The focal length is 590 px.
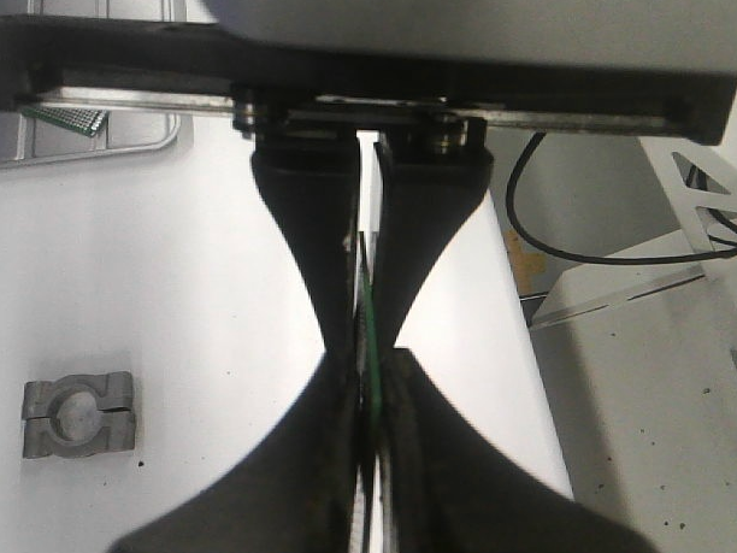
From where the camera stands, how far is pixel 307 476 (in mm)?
76

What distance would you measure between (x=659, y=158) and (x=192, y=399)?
38.0cm

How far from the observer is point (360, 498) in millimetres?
97

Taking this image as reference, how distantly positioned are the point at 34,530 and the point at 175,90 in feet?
0.888

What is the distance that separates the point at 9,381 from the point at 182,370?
0.298 ft

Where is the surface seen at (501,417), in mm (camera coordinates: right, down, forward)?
(70, 74, 316)

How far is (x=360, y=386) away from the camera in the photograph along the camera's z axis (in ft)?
0.386

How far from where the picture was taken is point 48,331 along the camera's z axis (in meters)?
0.327

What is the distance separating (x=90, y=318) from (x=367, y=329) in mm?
251

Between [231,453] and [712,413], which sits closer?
[231,453]

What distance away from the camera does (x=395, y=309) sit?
0.146m

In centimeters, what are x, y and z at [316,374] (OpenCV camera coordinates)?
(-1.1, 2.1, 12.8)

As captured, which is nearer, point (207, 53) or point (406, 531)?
point (406, 531)

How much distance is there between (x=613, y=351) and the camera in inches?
27.75

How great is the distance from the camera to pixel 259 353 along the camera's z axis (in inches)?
12.81

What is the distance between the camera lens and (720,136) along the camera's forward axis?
13.1 cm

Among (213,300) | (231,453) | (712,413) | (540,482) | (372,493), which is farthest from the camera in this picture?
(712,413)

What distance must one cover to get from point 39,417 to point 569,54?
1.037ft

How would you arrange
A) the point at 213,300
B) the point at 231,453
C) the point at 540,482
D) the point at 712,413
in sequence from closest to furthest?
the point at 540,482
the point at 231,453
the point at 213,300
the point at 712,413

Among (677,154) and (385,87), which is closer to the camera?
(385,87)

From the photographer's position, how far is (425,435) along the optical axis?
0.087 m

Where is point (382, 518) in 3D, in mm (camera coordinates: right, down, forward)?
(2, 41, 102)

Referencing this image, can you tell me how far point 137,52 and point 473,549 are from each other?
102mm
